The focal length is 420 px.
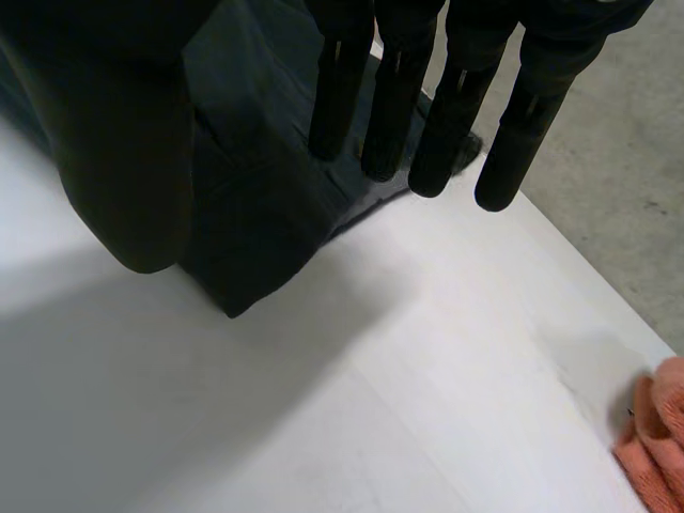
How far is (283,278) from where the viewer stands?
18.0 centimetres

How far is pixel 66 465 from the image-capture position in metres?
0.097

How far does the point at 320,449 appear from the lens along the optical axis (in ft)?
0.457

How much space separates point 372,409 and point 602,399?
0.232 metres

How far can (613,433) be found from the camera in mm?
280

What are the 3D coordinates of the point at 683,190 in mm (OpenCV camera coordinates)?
(440, -79, 532)

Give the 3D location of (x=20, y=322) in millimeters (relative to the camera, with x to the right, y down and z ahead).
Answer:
(-84, 18, 110)

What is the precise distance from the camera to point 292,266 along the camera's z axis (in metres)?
0.187

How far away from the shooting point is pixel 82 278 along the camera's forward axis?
0.128m

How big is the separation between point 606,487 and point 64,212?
29.5 centimetres

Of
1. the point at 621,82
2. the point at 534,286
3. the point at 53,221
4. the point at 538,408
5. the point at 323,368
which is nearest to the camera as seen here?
the point at 53,221

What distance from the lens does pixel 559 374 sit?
28.6cm

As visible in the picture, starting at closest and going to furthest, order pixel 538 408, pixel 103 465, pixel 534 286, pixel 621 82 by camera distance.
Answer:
pixel 103 465 → pixel 538 408 → pixel 534 286 → pixel 621 82

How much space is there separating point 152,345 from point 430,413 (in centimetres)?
11.9

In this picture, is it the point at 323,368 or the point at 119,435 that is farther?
the point at 323,368

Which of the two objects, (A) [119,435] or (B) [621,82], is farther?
(B) [621,82]

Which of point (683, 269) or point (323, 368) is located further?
point (683, 269)

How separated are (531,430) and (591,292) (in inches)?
13.34

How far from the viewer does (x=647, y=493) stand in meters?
0.242

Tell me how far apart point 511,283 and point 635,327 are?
0.987 feet

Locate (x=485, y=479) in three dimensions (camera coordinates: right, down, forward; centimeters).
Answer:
(6.3, 9.6, 17.8)

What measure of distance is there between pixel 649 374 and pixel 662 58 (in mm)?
381

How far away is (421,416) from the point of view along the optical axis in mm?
179
